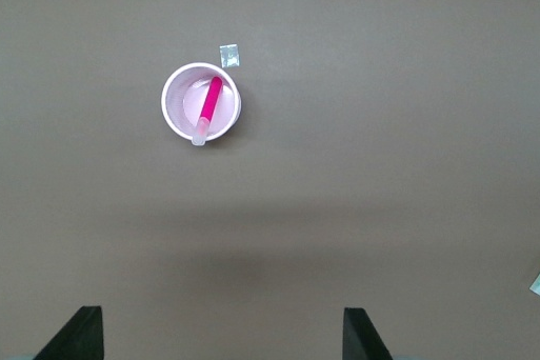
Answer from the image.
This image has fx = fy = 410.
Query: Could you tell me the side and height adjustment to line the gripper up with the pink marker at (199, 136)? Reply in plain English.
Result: Go 4.8 cm to the left and 6.5 cm up.
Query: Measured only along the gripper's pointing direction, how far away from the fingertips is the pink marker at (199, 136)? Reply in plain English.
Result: The pink marker at (199, 136): 30.4 cm.
